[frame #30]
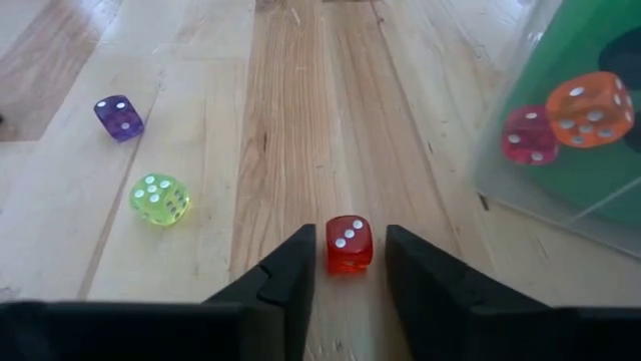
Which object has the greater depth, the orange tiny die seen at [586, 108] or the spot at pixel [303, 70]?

the spot at pixel [303, 70]

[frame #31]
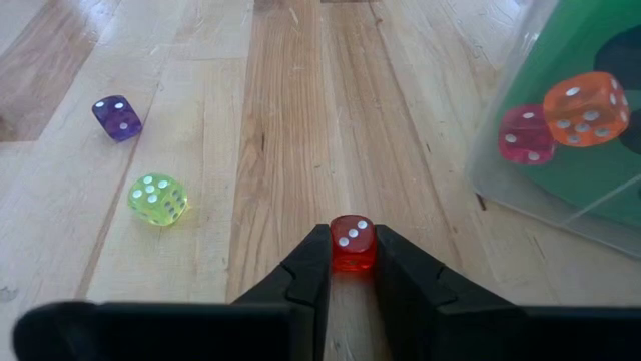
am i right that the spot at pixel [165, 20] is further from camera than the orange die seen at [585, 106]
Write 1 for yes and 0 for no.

1

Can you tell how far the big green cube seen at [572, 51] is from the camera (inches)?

3 inches

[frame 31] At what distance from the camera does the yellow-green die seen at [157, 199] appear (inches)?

4 inches

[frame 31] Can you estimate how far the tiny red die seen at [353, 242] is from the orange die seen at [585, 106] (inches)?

3 inches

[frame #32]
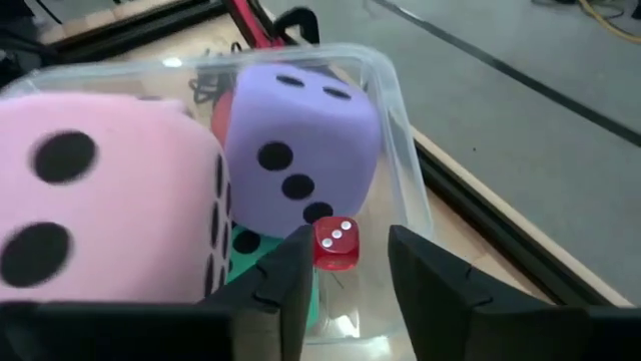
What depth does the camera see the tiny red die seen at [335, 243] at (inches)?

4 inches

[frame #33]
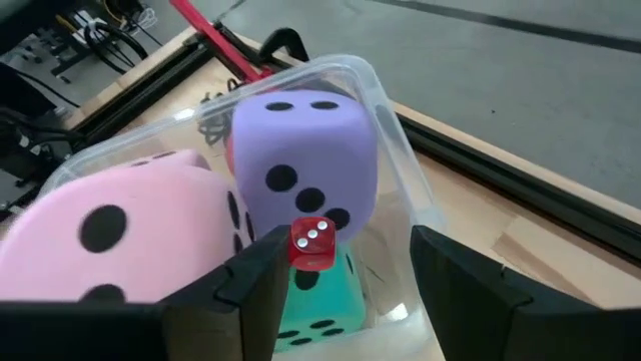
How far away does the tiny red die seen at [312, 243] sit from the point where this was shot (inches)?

4 inches

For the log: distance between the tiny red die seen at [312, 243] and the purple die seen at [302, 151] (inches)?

3 inches

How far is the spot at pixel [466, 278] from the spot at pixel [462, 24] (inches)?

74 inches

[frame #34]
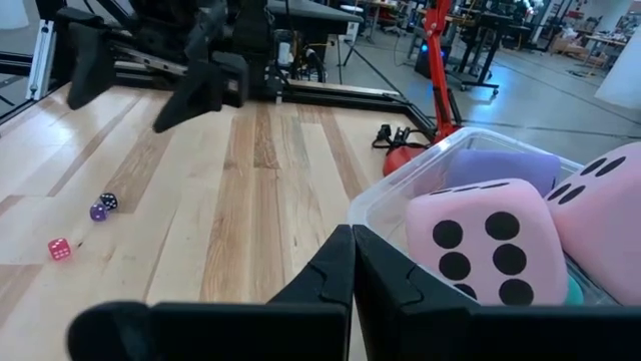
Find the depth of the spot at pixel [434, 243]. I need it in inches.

8 inches

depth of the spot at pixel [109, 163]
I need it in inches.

17 inches

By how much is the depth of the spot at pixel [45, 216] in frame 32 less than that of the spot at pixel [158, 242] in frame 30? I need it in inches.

1 inch

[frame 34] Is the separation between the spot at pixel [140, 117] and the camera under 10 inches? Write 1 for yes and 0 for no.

0

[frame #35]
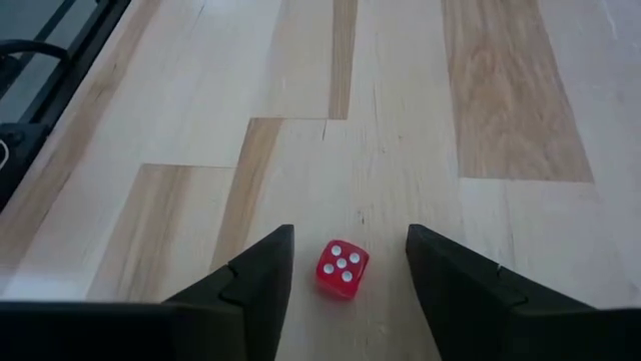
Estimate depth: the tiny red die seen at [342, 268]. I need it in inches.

4 inches

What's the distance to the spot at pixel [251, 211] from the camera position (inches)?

5 inches

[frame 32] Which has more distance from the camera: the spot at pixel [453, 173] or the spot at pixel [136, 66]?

the spot at pixel [453, 173]

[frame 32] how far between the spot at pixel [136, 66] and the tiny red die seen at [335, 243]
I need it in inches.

8 inches

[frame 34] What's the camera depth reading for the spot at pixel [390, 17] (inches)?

215 inches

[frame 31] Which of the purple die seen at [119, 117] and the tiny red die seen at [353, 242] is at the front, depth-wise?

the tiny red die

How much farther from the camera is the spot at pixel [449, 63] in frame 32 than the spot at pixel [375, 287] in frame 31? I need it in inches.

61 inches

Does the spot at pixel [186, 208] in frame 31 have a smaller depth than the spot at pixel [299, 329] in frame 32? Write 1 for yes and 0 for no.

0

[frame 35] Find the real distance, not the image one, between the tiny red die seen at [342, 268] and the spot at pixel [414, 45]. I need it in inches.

4 inches

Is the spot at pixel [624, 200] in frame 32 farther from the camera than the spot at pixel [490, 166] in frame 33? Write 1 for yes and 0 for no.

1

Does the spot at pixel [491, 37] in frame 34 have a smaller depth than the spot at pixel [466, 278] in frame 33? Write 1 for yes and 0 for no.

0

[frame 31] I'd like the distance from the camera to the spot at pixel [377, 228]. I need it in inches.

4 inches

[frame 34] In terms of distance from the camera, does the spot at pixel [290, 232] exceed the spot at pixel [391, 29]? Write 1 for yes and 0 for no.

0

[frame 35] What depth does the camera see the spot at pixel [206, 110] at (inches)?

6 inches

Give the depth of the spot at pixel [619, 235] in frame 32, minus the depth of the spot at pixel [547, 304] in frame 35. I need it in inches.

40 inches

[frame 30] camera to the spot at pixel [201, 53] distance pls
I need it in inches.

7 inches

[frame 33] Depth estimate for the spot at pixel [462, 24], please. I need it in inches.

64 inches

